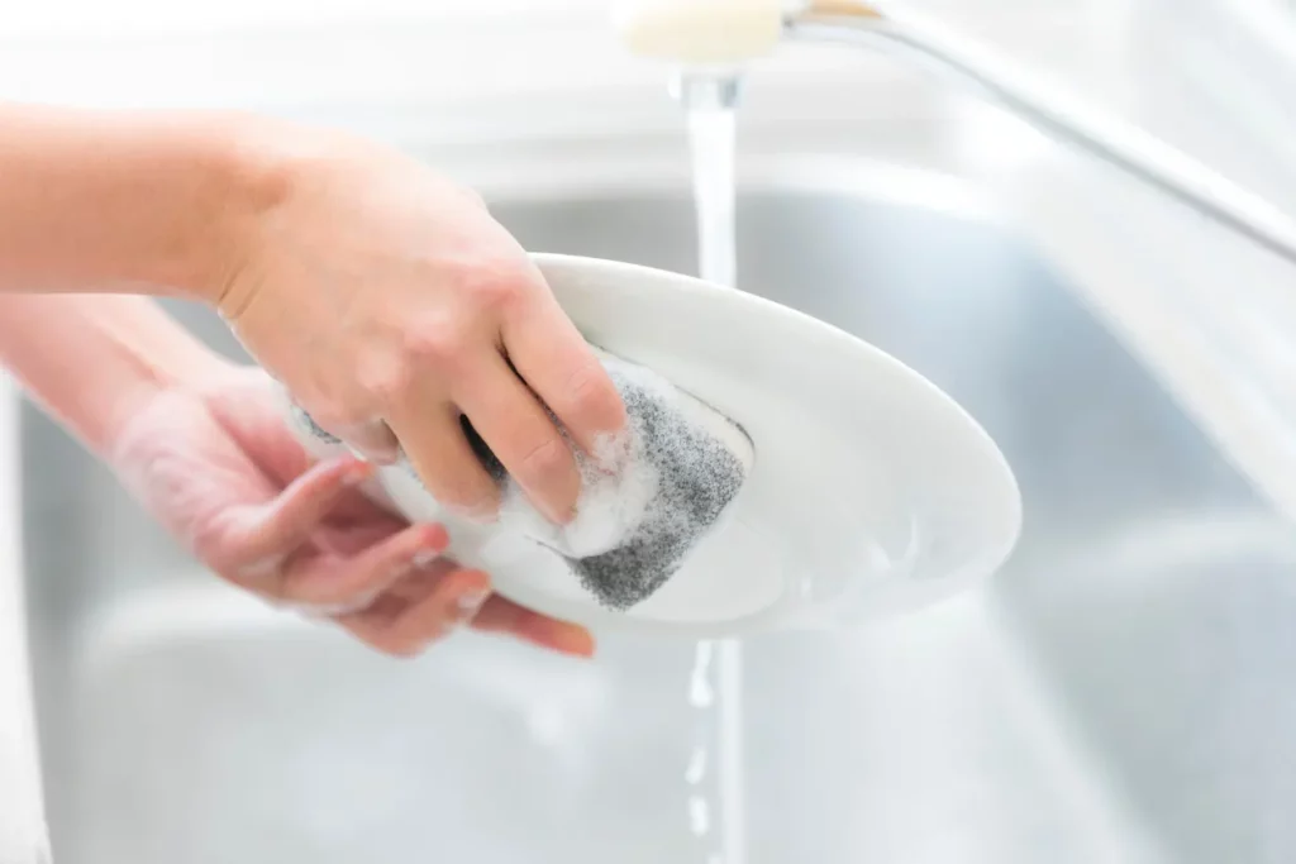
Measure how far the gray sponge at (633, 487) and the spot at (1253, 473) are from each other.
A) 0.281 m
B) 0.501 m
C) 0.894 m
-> A) 0.281 m
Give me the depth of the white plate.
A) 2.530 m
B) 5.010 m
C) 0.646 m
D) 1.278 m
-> C) 0.646 m
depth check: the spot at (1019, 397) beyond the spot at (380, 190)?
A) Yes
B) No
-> A) Yes
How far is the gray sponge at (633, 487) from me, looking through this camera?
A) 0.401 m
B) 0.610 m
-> B) 0.610 m
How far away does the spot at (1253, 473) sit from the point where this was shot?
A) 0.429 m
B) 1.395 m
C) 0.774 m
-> C) 0.774 m
